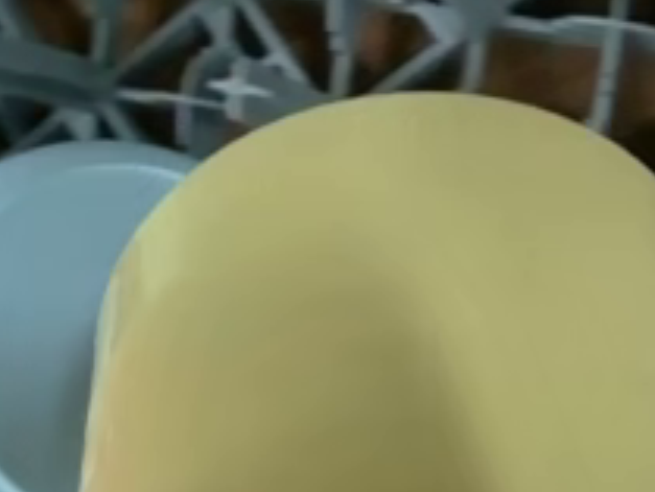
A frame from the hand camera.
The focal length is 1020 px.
- How much distance lies between the point at <365, 452> and the point at <61, 224>, point to point, in cm? Format: JSON
- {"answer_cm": 15}
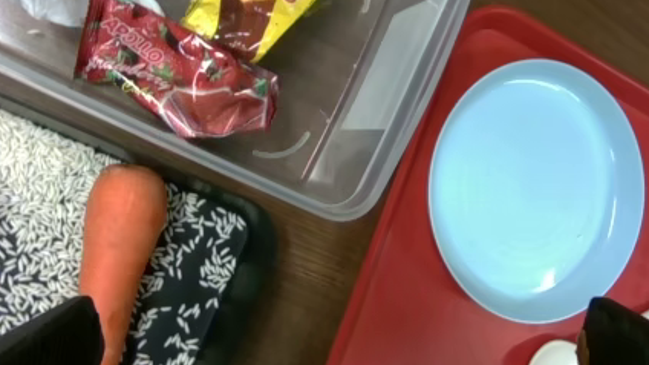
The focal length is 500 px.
- How much distance lies between the point at <481, 318> and the point at <236, 210>, point to point, in cm? Format: JSON
- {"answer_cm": 19}
